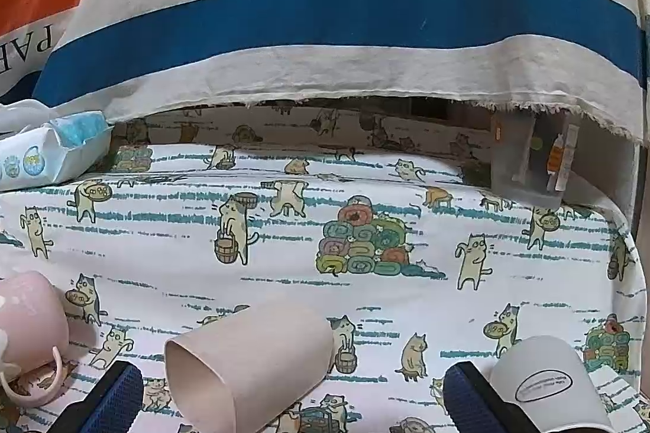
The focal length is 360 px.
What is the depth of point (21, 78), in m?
0.300
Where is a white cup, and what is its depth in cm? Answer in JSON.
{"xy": [549, 392], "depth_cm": 15.4}
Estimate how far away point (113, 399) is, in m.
0.088
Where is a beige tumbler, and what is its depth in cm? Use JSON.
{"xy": [253, 374], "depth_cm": 20.3}
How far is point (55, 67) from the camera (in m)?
0.291
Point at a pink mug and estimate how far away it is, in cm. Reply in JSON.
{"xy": [10, 333], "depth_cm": 21.2}
